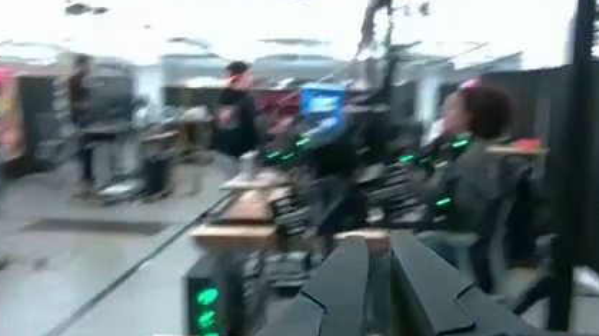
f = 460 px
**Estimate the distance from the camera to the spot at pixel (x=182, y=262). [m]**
4.15

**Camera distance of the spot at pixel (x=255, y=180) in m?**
2.37

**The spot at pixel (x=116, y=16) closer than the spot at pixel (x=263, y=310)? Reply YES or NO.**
NO

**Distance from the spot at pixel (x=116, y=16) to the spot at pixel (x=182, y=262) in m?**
3.08

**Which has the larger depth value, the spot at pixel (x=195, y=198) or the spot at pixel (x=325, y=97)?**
spot at pixel (x=195, y=198)

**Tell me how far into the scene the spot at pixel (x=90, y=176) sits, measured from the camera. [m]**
5.90

